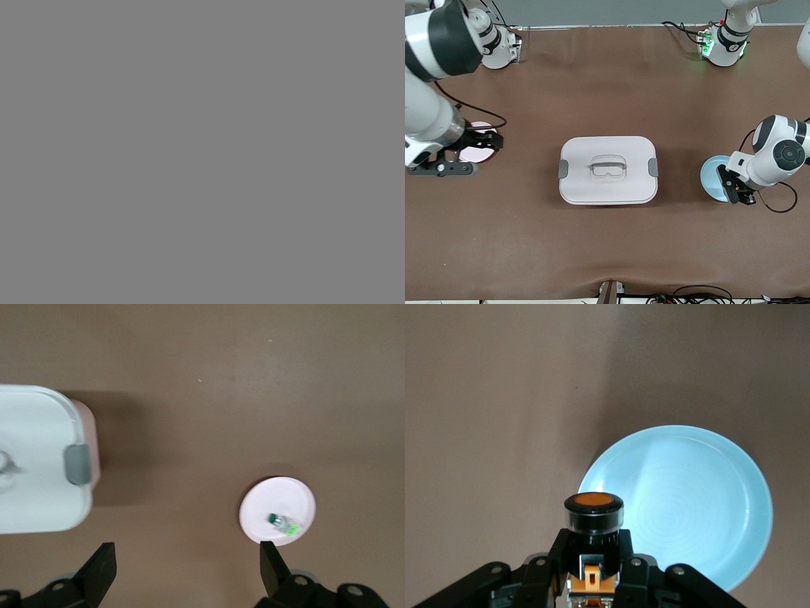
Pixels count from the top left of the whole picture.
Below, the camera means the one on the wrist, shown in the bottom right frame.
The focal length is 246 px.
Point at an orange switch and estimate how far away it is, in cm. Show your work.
Position in the image: (593, 522)
Endpoints: (567, 513), (623, 513)
Span in the image = 623 − 567 = 56 px
Physical span ≈ 3.1 cm
Distance from the camera = focal length × physical span ÷ span in the image = 246 × 3.1 ÷ 56 = 13.6 cm
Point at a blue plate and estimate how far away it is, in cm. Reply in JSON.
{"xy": [695, 500], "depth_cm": 23.7}
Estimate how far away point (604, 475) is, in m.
0.23
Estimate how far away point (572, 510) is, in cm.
13.2
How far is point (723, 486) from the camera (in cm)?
23.3
